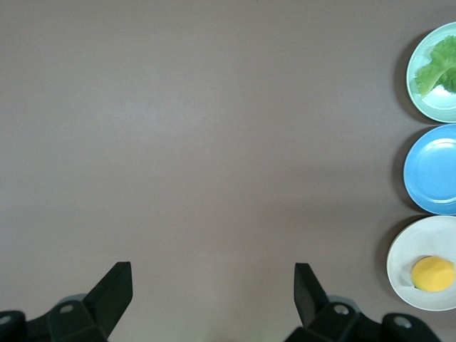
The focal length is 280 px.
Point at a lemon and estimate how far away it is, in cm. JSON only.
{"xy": [432, 273], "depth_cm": 59.8}
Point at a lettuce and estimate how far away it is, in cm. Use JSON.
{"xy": [439, 68], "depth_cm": 56.5}
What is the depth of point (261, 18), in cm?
58.7
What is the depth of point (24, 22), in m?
0.61
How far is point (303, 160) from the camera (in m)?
0.62
